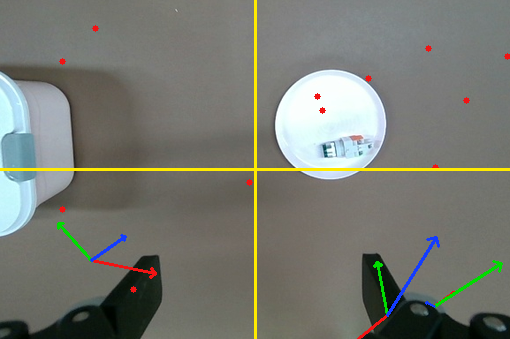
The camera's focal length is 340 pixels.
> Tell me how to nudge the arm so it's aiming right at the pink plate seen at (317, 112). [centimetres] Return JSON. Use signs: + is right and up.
{"right_cm": 7.3, "up_cm": 5.0}
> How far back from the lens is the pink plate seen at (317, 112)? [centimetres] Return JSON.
{"answer_cm": 58.5}
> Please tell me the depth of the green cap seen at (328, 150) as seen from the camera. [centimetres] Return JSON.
{"answer_cm": 57.0}
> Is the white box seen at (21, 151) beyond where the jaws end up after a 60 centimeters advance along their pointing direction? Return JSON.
{"answer": false}
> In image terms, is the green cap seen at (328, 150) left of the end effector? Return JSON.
{"answer": false}
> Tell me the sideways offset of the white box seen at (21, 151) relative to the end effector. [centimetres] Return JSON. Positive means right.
{"right_cm": -33.6}
